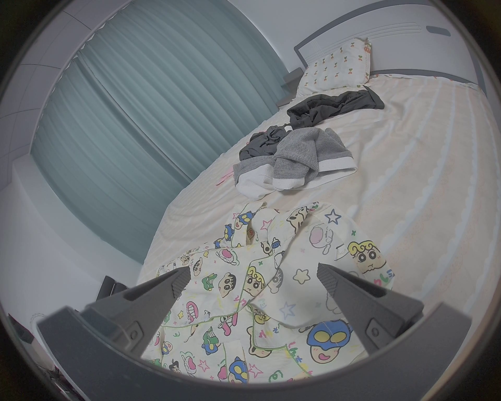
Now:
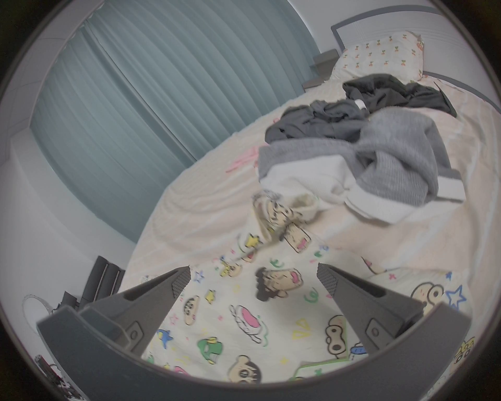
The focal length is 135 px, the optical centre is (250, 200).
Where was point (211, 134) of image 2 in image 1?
[202, 156]
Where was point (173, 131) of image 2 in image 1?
[169, 157]
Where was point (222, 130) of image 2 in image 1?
[211, 152]
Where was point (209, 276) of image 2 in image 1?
[208, 243]
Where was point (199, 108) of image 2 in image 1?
[190, 136]
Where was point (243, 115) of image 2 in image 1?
[228, 137]
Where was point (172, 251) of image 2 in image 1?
[182, 242]
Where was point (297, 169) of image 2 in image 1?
[250, 175]
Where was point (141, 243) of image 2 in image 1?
[152, 250]
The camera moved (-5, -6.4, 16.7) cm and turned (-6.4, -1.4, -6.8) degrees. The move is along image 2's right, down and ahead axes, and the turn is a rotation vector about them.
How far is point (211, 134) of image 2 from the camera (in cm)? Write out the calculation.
Same point in image 1: (202, 156)
Lens distortion: too large to triangulate
Depth ≈ 113.3 cm
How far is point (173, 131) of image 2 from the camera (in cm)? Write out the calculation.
Same point in image 1: (169, 157)
Lens distortion: too large to triangulate
Depth ≈ 103.5 cm
